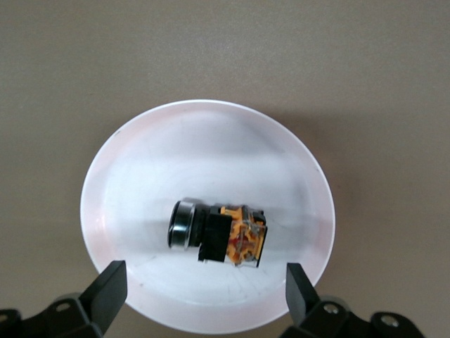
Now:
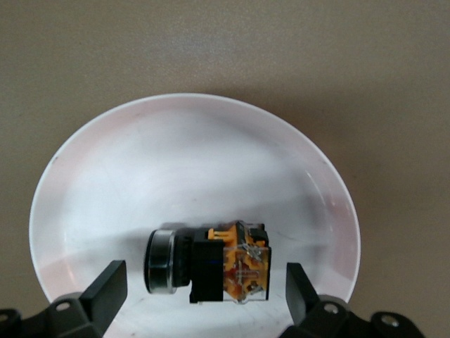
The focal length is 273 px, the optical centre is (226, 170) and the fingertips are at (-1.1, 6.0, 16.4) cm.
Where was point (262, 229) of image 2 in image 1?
[261, 214]
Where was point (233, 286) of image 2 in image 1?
[234, 252]
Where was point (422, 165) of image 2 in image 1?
[390, 186]
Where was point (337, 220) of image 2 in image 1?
[320, 216]
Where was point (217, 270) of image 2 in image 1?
[224, 237]
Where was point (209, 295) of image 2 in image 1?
[214, 256]
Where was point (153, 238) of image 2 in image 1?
[179, 206]
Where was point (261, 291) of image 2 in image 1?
[253, 260]
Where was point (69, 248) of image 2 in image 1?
[107, 206]
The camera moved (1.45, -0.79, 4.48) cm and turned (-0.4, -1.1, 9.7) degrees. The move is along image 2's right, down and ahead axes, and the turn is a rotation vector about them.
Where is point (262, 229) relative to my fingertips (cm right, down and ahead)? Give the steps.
Match in image 1: (261, 214)
Lens distortion: small
With the camera's turn undone = (261, 214) rotated by (0.4, 1.1, -9.7) degrees = (273, 205)
Shift in y = 205 - 229 = -24 px
Pixels from centre = 205 - 170 = 35 px
Depth = (focal length · move down - pixels from centre · move ahead) / shift = (273 · (-0.79) - 35 · 4.48) / (-24) = (-215.67 - 156.8) / (-24) = -372.47 / (-24) = 15.5 cm
Right of the camera = (x - centre x) · depth / focal length = (262 - 226) · 15.5 / 273 = 2.0 cm
Down from the camera = (y - centre y) · depth / focal length = (229 - 170) · 15.5 / 273 = 3.3 cm
Offset = (right, down, depth) - fingertips = (2.0, 3.3, 15.5) - (-1.1, 6.0, 16.4) = (3.1, -2.7, -0.9) cm
If I closed now, would that point be between the fingertips? no
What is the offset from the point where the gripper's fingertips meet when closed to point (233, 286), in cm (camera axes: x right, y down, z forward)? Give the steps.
Match in image 1: (234, 252)
Lens distortion: small
With the camera's turn undone = (234, 252) rotated by (0.4, 1.1, -9.7) degrees = (253, 247)
Shift in y = 247 - 286 = -39 px
Pixels from centre = 247 - 170 = 77 px
Depth = (focal length · move down - pixels from centre · move ahead) / shift = (273 · (-0.79) - 77 · 4.48) / (-39) = (-215.67 - 344.96) / (-39) = -560.63 / (-39) = 14.4 cm
Right of the camera = (x - centre x) · depth / focal length = (233 - 226) · 14.4 / 273 = 0.4 cm
Down from the camera = (y - centre y) · depth / focal length = (286 - 170) · 14.4 / 273 = 6.1 cm
Offset = (right, down, depth) - fingertips = (0.4, 6.1, 14.4) - (-1.1, 6.0, 16.4) = (1.5, 0.1, -2.0) cm
If I closed now, would that point be between the fingertips? yes
